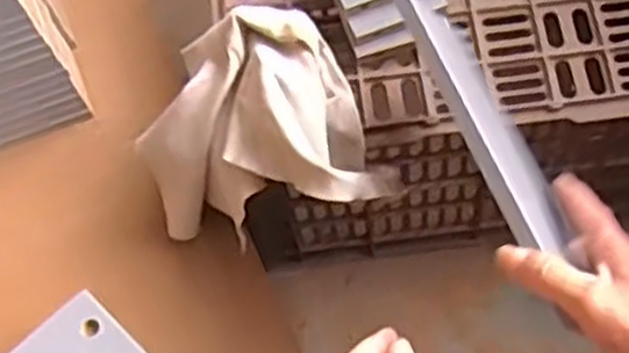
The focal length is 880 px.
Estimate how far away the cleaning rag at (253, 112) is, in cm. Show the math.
Edges: (143, 164), (351, 88)
Actual size: about 18.1 cm
Size in pixels = sqrt((351 - 143)^2 + (164 - 88)^2) = 221 px
Distance from the camera = focal length * actual size / size in pixels = 880 * 18.1 / 221 = 72.1 cm
